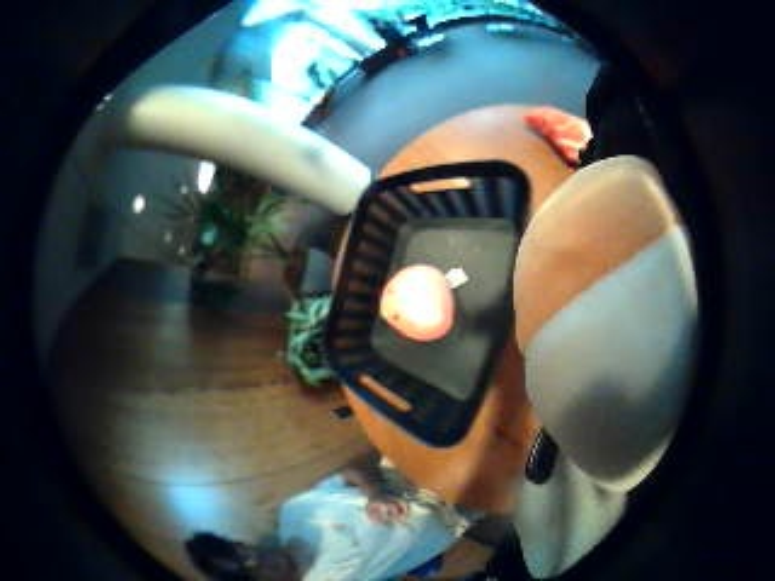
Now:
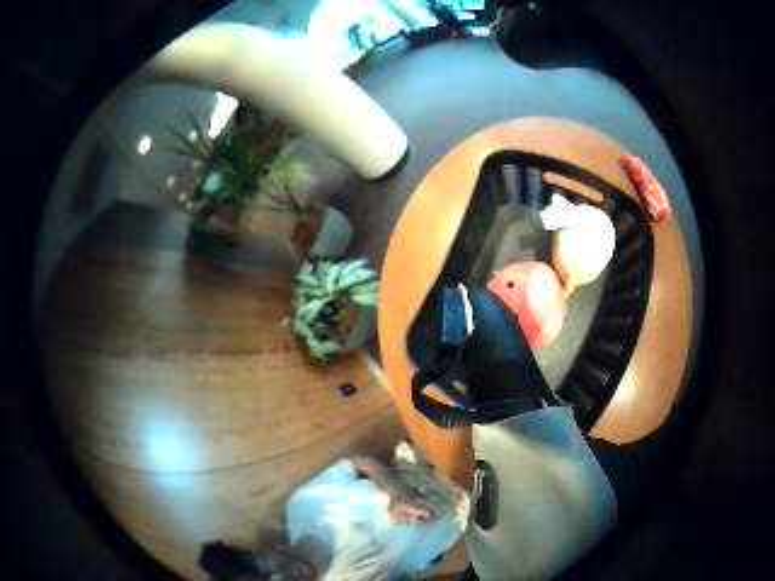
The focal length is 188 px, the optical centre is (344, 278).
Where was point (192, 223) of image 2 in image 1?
[193, 277]
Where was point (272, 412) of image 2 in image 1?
[271, 435]
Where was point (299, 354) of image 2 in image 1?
[296, 384]
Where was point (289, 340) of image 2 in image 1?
[288, 373]
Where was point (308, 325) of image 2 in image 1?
[300, 356]
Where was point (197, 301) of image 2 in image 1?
[202, 344]
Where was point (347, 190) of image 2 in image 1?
[328, 229]
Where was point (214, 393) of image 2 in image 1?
[219, 420]
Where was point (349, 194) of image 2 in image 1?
[331, 233]
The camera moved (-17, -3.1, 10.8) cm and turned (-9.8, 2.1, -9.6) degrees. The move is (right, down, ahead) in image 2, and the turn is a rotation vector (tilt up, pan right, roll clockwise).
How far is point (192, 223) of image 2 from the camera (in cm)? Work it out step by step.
Match in image 1: (193, 277)
Lens distortion: too large to triangulate
Depth ~ 159.4 cm
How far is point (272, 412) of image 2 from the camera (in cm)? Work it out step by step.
Match in image 1: (271, 435)
Lens distortion: too large to triangulate
Depth ~ 66.9 cm
